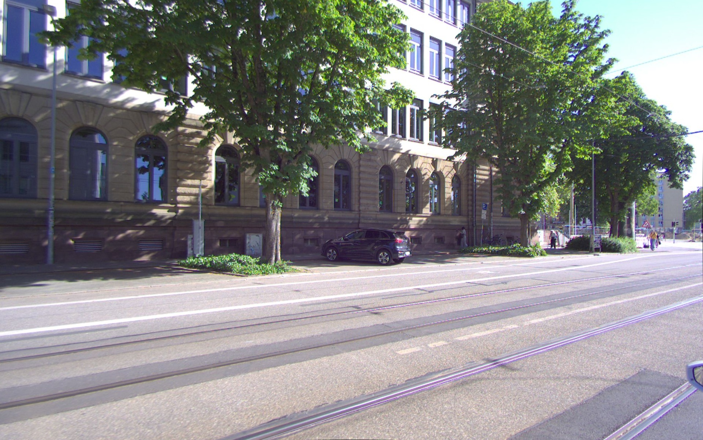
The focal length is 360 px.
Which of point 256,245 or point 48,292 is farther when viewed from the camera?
point 256,245

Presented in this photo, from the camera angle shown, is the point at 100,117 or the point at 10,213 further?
the point at 100,117

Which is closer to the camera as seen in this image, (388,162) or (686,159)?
(388,162)

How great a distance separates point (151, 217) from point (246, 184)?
180 inches

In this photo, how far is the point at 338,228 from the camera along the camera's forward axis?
69.1 feet

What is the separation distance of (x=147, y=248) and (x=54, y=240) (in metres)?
3.14

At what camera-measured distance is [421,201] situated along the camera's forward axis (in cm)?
2492

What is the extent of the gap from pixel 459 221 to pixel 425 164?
16.7 ft

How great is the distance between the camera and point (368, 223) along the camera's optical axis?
21910 mm

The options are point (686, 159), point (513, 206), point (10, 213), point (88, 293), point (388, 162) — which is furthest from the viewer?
point (686, 159)

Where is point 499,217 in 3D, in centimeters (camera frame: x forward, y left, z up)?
(2938, -1184, 44)

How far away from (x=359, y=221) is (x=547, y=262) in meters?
10.1

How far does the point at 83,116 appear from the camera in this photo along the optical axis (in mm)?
14530

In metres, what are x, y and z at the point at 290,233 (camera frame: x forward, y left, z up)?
(19.27, 3.40, -0.52)

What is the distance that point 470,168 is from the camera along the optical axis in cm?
2753

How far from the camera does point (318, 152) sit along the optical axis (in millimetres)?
20481

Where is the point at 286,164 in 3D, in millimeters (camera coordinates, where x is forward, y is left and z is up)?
(12452, 2340, 1914)

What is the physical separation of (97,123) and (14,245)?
17.6ft

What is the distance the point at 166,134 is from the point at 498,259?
55.8ft

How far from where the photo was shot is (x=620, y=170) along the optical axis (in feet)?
96.5

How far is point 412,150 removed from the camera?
24.4 meters

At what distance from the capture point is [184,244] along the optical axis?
53.0ft

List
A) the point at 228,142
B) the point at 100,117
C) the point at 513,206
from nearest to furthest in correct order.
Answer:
the point at 100,117 < the point at 228,142 < the point at 513,206
